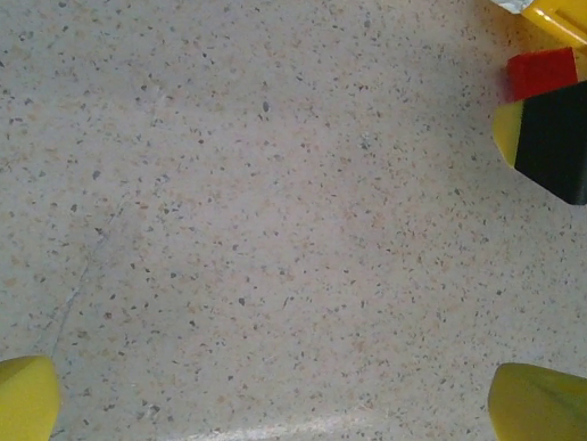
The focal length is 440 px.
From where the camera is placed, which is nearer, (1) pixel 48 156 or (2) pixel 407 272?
(1) pixel 48 156

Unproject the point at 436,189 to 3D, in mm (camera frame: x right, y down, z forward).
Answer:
(89, -19, 283)

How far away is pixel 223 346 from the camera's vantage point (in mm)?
228

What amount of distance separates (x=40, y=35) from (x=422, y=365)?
0.275 meters

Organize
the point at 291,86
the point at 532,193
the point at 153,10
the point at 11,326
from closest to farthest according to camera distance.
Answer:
1. the point at 11,326
2. the point at 153,10
3. the point at 291,86
4. the point at 532,193

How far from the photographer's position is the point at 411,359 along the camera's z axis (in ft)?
0.896

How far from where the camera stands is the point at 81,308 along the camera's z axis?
0.202 meters

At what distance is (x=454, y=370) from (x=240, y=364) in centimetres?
14.2

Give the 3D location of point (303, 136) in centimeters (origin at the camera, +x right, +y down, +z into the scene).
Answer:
(0.5, -4.7, 24.9)

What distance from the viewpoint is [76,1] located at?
205mm

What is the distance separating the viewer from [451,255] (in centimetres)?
28.7

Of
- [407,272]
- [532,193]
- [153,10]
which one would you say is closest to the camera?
[153,10]

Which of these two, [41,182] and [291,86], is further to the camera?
[291,86]

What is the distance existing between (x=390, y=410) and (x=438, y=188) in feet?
0.455

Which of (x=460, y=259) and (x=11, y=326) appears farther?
(x=460, y=259)

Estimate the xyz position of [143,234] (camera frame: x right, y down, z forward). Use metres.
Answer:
(-0.074, 0.007, 0.214)

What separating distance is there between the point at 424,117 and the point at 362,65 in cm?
5.2

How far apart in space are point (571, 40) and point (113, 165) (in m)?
0.289

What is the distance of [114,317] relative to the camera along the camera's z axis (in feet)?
0.683

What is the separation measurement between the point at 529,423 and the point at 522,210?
259 millimetres

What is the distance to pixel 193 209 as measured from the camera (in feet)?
0.736

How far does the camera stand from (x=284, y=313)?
0.242 metres

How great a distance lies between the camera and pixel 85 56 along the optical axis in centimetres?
20.6
